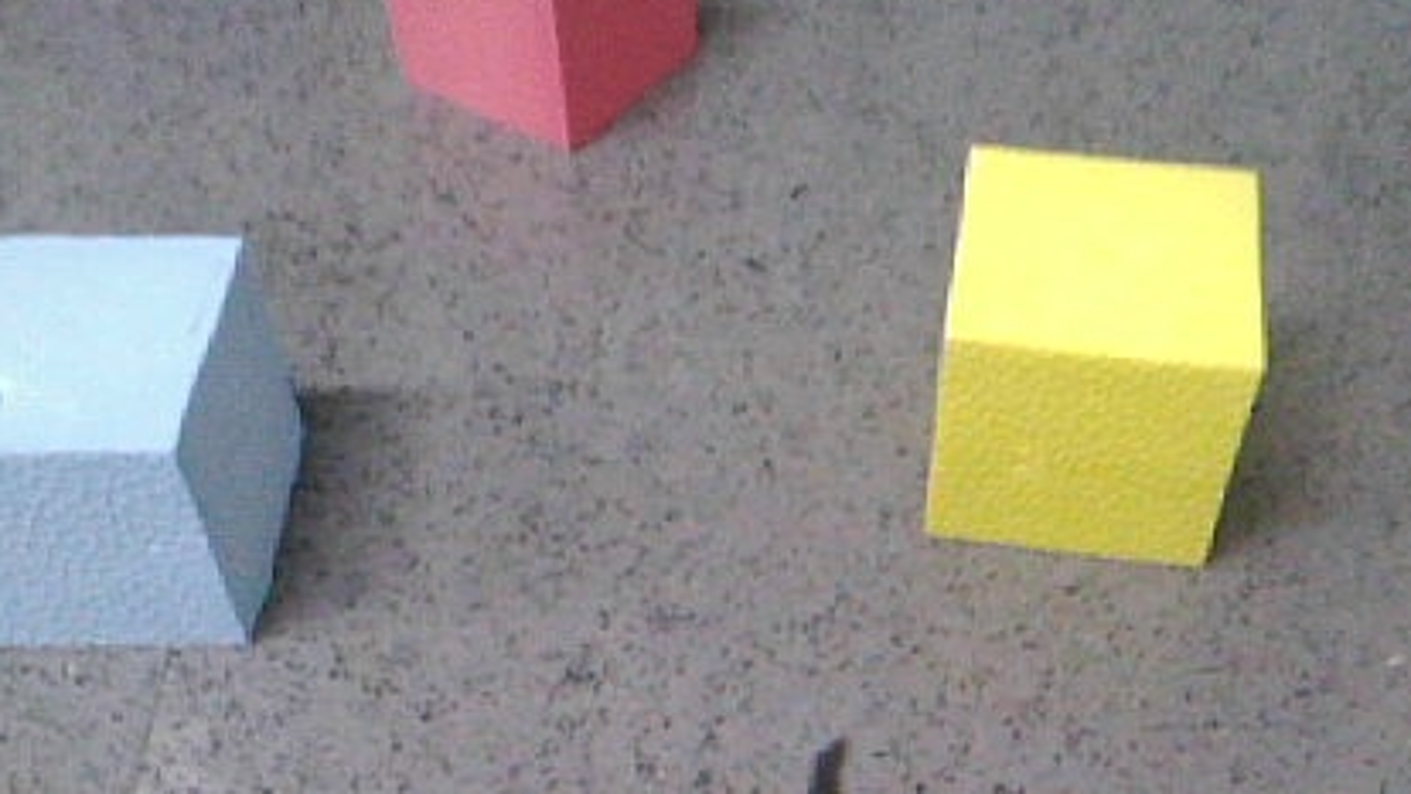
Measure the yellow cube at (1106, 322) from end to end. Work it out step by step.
Actual size ≈ 8.1 cm
Edge pixels: (1082, 550), (1124, 160)
Size in pixels = √((1124 - 1082)² + (550 - 160)²) = 392 px
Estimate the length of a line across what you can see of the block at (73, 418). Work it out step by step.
Actual size ≈ 8.2 cm
Edge pixels: (73, 240), (73, 645)
Size in pixels = 645 - 240 = 405 px
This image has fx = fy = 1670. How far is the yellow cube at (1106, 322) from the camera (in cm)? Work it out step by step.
Depth = focal length · actual size / size in pixels = 1670 · 8.1 / 392 = 34.5 cm
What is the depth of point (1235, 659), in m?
0.340
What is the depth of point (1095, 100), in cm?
46.8
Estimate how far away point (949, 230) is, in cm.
43.1
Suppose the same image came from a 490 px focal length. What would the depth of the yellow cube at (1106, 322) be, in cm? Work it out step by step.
Depth = focal length · actual size / size in pixels = 490 · 8.1 / 392 = 10.1 cm
